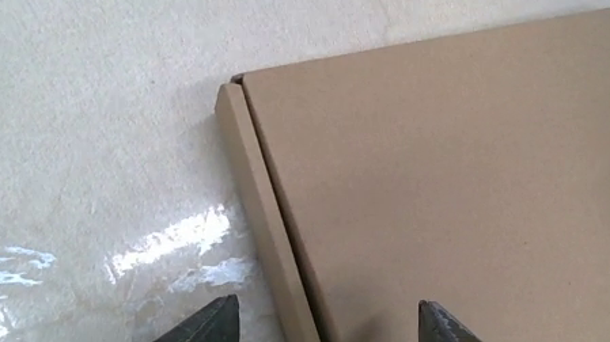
Could you tell me how far to the left or right the box at [500, 175] is from the fingers? Answer in inches. Answer in a sentence.

The arm's lateral step to align the jaws with the box at [500, 175] is 2.4in right.

how far do I still have to push forward to be even with the box at [500, 175]
Answer in inches. Answer in a sentence.

The gripper's remaining advance to be level with the box at [500, 175] is 2.4in.

